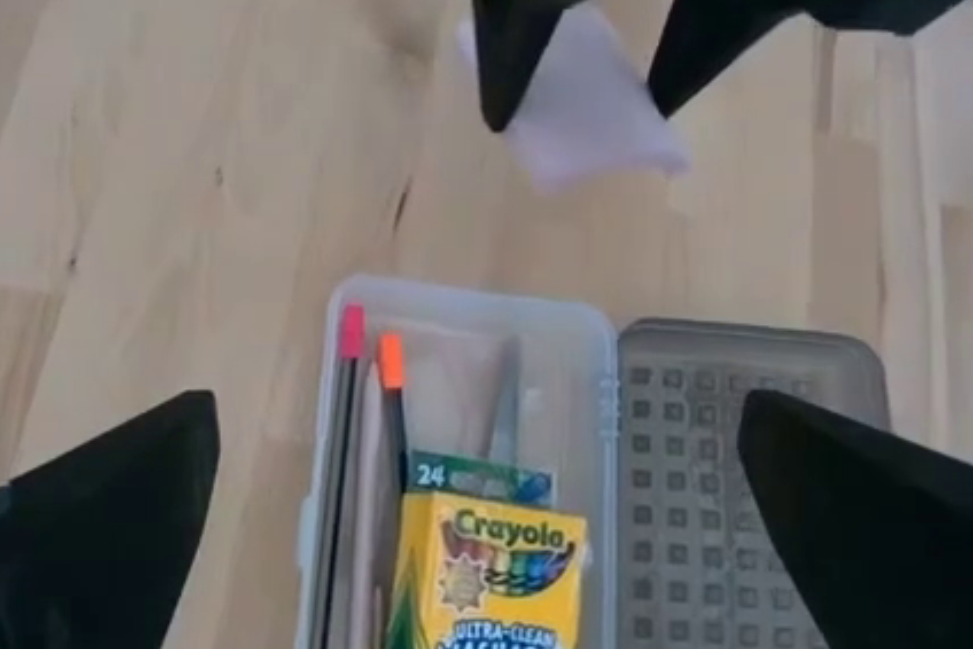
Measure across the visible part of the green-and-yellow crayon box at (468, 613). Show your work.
Real size ≈ 7.5 cm
Edge pixels: (393, 605), (580, 625)
Size in the image = √((580 − 393)² + (625 − 605)²) = 188 px
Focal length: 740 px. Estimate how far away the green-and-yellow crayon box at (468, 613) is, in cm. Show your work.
Depth = focal length × real size ÷ size in the image = 740 × 7.5 ÷ 188 = 29.5 cm
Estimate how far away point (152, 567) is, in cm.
9.2
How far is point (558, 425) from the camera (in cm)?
34.9
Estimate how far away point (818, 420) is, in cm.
9.3
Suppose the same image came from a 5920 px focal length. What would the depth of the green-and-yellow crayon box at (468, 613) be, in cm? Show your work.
Depth = focal length × real size ÷ size in the image = 5920 × 7.5 ÷ 188 = 236.2 cm
